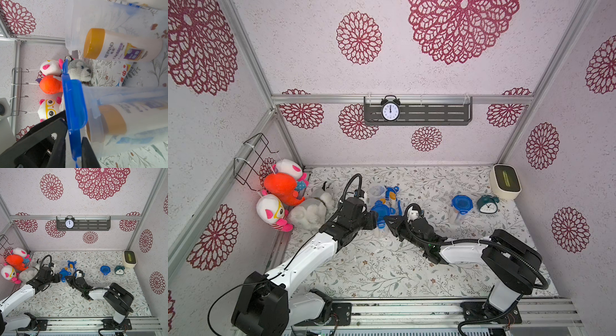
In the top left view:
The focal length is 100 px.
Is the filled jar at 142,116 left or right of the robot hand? right
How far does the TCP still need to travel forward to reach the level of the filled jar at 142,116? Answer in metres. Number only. 0.020
